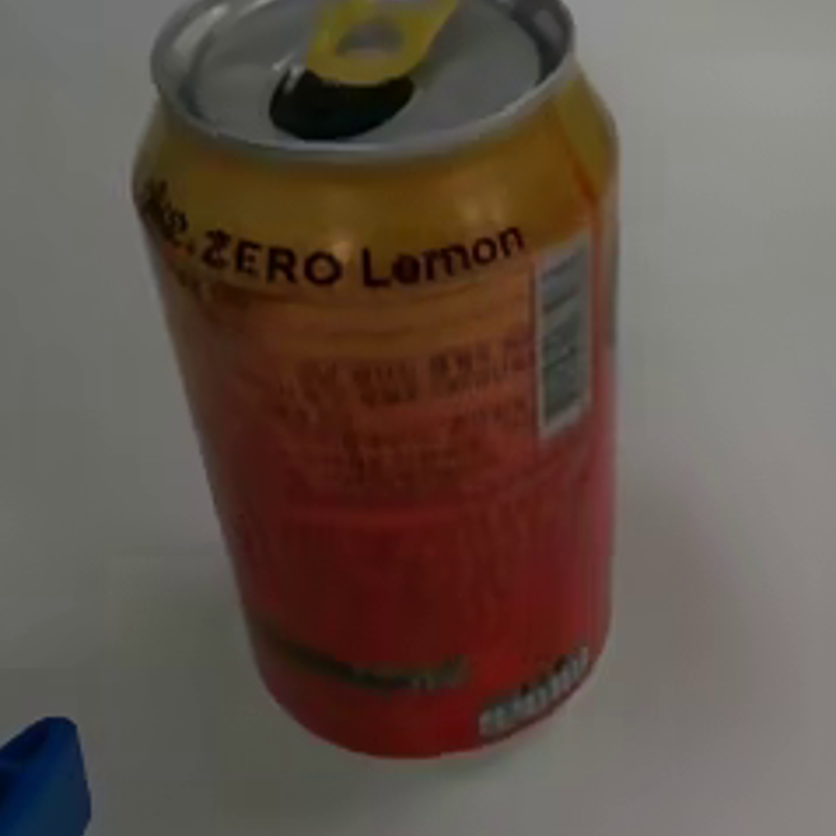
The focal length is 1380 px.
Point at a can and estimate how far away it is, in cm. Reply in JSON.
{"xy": [390, 257], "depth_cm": 16.3}
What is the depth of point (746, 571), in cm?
26.7
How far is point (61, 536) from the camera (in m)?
0.269
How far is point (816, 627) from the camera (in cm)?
25.6
